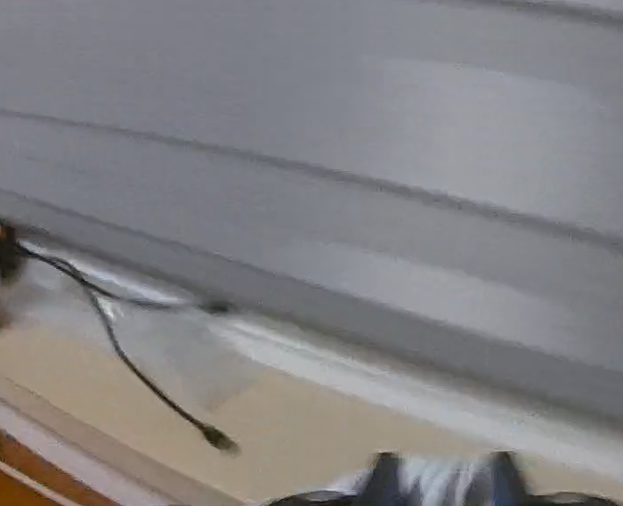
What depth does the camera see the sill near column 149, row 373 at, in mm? 460 millimeters
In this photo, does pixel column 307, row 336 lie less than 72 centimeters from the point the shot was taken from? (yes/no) yes
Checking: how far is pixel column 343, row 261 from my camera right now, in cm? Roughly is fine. 40 centimeters
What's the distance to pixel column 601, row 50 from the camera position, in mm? 291 millimeters
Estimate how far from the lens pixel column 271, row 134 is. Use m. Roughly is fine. 0.40 meters
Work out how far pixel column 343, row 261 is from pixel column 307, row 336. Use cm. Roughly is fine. 7 centimeters
